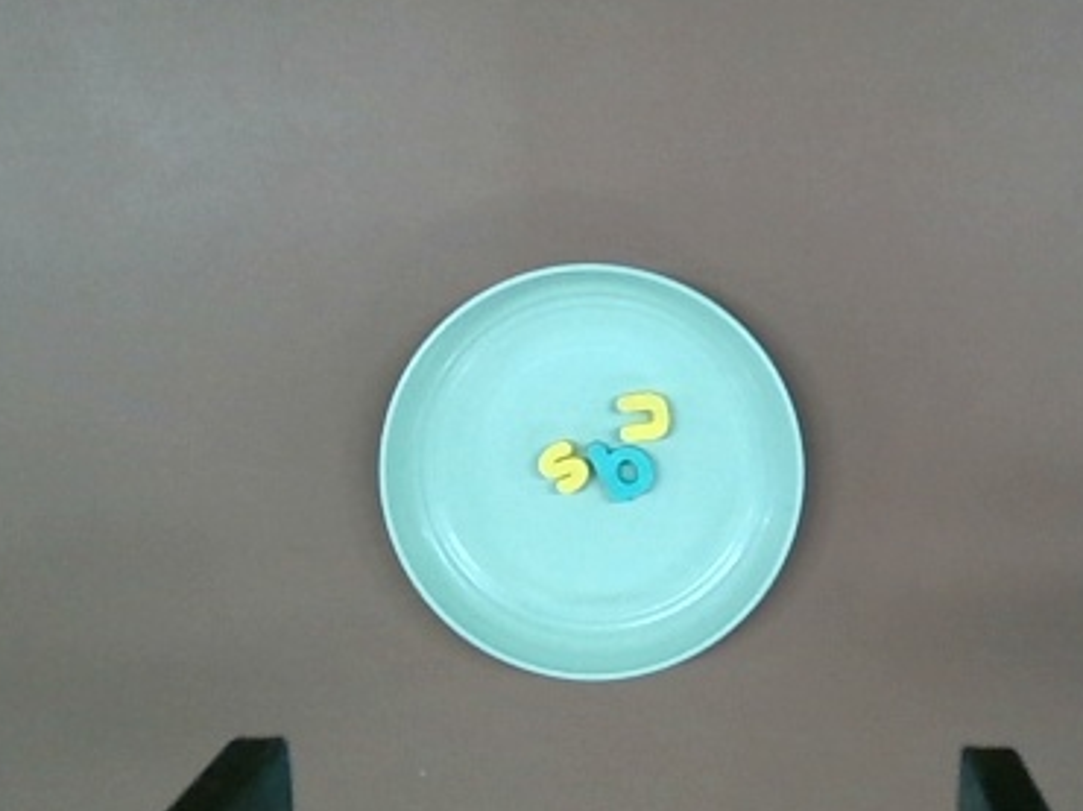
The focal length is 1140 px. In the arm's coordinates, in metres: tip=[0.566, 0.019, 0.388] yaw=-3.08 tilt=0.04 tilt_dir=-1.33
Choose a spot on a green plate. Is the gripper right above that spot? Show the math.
Green plate: pixel (469, 560)
Where the gripper would land: (686, 423)
Error right in the image ≈ -0.107 m
Error up in the image ≈ -0.068 m
Image right, in the arm's axes = (cos(yaw), sin(yaw)) = (cos(-3.08), sin(-3.08)) = (-0.998, -0.062)
Image up, in the arm's axes = (-sin(yaw), cos(yaw)) = (0.062, -0.998)
Move = error right × image right + error up × image up = -0.107 × (-0.998, -0.062) + (-0.068) × (0.062, -0.998) = (0.103, 0.074) m
Target = tip + move = (0.566, 0.019) + (0.103, 0.074) = (0.669, 0.093) m
Length of the move = √(0.103² + 0.074²) = 0.127 m
Lined up (within 0.02 m)? 0.127 ≥ 0.02, so no
